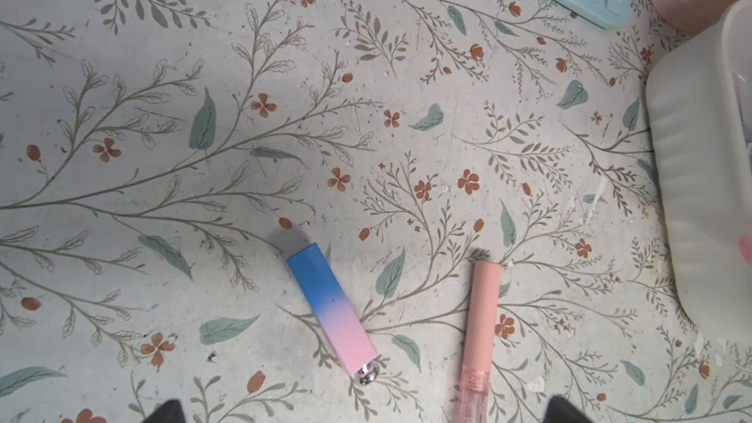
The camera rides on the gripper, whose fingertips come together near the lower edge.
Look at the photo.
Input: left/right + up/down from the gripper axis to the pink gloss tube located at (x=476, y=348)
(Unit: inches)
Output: Right 2.9 in and down 3.4 in.
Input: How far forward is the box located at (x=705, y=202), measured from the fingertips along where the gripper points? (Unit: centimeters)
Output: Around 16.1 cm.
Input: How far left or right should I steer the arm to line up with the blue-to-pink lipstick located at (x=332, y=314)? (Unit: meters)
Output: Left 0.015 m.
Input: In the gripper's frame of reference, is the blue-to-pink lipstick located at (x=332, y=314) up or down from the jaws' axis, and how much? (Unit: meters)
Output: Down 0.046 m.
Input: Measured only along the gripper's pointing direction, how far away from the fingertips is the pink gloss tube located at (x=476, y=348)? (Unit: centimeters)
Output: Around 10.4 cm.
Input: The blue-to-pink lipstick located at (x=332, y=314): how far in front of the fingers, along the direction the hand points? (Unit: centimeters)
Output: Around 8.9 cm.
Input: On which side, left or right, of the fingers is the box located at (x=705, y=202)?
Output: Right.
